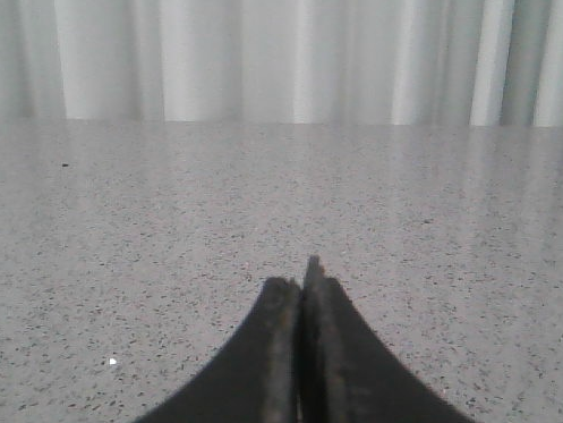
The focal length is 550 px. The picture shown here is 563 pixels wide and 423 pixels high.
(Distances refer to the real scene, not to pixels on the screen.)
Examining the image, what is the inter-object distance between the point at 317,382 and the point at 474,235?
1.118 feet

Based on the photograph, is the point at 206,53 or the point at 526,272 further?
the point at 206,53

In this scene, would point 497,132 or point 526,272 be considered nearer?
point 526,272

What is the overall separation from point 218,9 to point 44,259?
444 mm

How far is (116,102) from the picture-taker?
759 mm

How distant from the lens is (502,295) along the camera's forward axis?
321 millimetres

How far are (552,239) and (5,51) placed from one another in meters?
0.700

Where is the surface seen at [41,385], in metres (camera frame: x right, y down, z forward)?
(-0.106, 0.076, 0.255)

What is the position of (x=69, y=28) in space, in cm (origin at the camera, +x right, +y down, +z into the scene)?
(-26.7, -23.1, 71.0)

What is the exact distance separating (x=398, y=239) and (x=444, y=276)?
0.057 m

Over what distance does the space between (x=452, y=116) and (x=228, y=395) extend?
2.394ft

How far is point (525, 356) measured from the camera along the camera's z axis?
0.268 m

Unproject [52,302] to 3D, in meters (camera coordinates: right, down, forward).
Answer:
(-0.128, 0.050, 0.321)

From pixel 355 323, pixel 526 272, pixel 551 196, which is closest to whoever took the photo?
pixel 355 323

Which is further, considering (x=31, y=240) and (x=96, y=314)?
(x=31, y=240)

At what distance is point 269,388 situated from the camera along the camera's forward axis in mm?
76

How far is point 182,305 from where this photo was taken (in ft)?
1.035

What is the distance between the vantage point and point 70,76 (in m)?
0.733

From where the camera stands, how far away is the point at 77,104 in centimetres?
74.9

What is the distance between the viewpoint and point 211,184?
50.9cm

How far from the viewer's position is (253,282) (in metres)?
0.337

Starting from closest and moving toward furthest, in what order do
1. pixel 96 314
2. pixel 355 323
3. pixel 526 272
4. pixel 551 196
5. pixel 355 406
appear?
1. pixel 355 406
2. pixel 355 323
3. pixel 96 314
4. pixel 526 272
5. pixel 551 196

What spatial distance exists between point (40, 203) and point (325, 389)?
43.6cm
